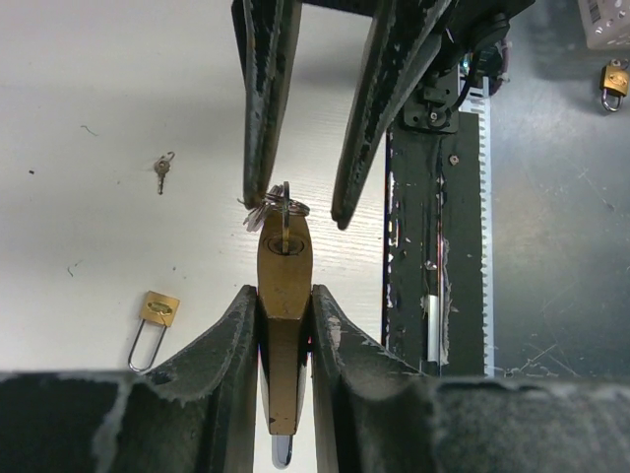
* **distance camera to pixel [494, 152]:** 20 in
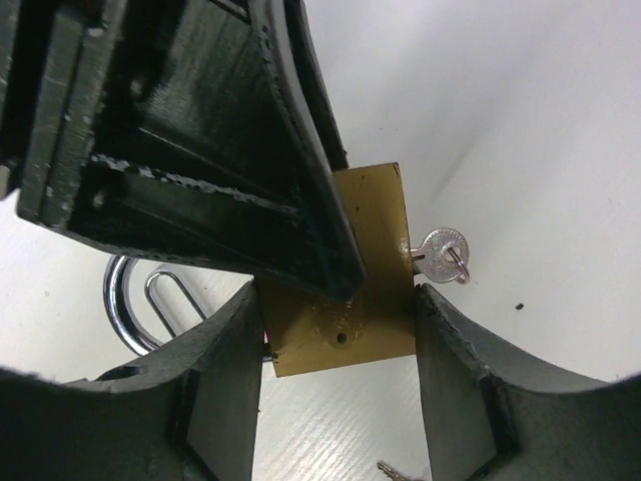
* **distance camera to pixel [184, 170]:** 4 in
